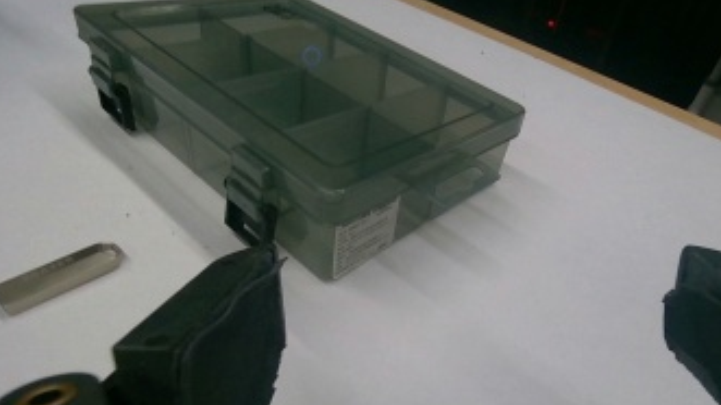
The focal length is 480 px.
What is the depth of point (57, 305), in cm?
16.1
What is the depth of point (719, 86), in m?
1.502
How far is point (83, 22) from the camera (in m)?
0.233
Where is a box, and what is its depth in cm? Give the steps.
Pixel: (345, 138)
Edges: (78, 20), (450, 206)
Apparent span = √((450 − 78)² + (206 − 20)²) = 416 px
Actual span ≈ 20.7 cm
Depth = focal length × actual span / apparent span = 480 × 20.7 / 416 = 23.9 cm
